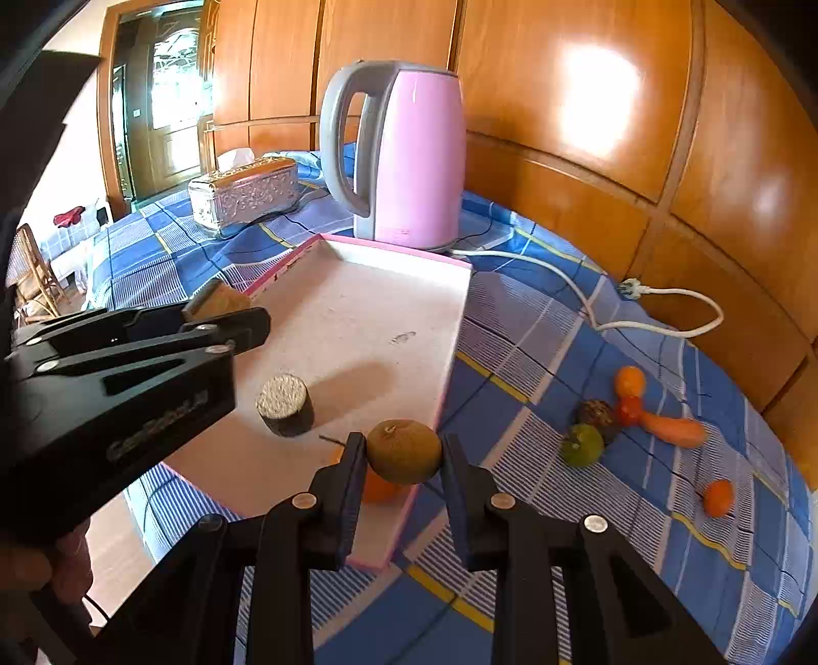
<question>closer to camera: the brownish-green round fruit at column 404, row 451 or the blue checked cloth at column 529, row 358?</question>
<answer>Of the brownish-green round fruit at column 404, row 451 and the blue checked cloth at column 529, row 358, the lower depth value goes to the brownish-green round fruit.</answer>
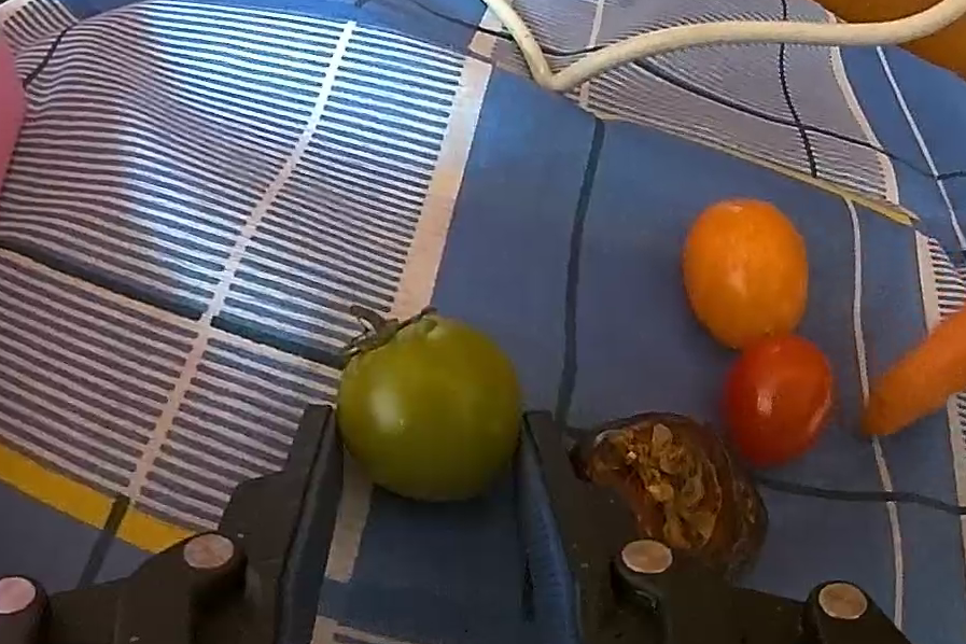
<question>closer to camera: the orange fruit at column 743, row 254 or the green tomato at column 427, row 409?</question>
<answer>Of the orange fruit at column 743, row 254 and the green tomato at column 427, row 409, the lower depth value goes to the green tomato.</answer>
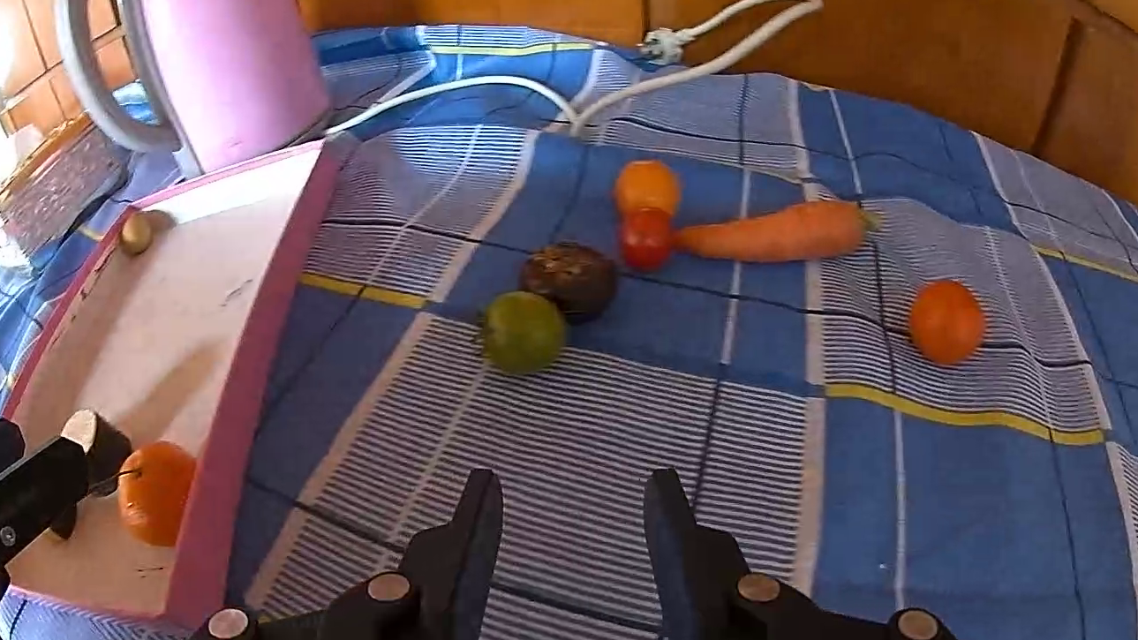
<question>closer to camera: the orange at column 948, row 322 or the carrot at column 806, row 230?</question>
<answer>Of the orange at column 948, row 322 and the carrot at column 806, row 230, the lower depth value goes to the orange.</answer>
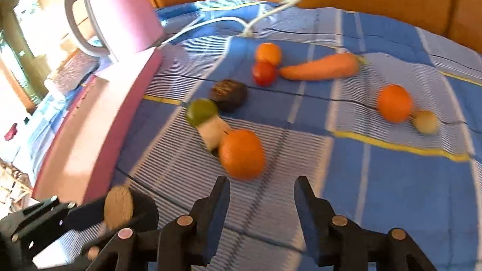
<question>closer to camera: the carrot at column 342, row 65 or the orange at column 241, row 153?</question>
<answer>Of the carrot at column 342, row 65 and the orange at column 241, row 153, the lower depth value goes to the orange.</answer>
